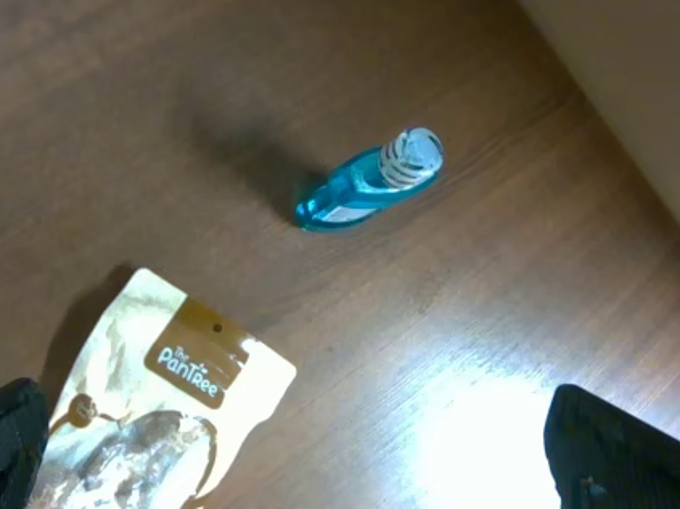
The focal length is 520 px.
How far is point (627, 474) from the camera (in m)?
0.07
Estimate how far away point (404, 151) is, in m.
0.32
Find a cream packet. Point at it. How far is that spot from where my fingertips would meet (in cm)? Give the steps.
Where the fingertips would meet: at (293, 409), depth: about 9.5 cm
Cream packet: at (179, 381), depth: about 38.9 cm
Ahead = object depth - fingertip depth = 38.9 - 9.5 = 29.4 cm
Right of the fingertips: about -8.6 cm
Down from the fingertips: about 8.7 cm
Total distance = sqrt(ahead^2 + right^2 + down^2) = sqrt(29.4^2 + (-8.6)^2 + 8.7^2) = 31.8 cm
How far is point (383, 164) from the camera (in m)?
0.33
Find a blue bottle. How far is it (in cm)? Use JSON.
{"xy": [393, 171], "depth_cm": 32.8}
